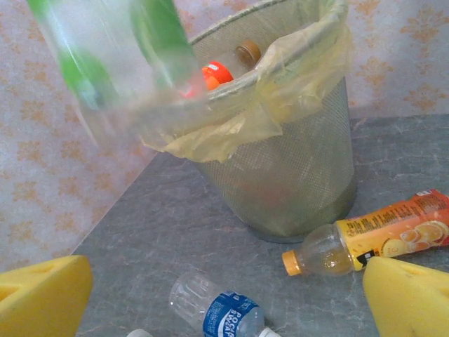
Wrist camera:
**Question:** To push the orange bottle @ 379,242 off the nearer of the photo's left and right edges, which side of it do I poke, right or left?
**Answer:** left

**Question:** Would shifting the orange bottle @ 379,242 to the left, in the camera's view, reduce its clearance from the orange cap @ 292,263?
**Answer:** yes

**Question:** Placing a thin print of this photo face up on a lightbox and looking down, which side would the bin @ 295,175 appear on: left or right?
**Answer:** right

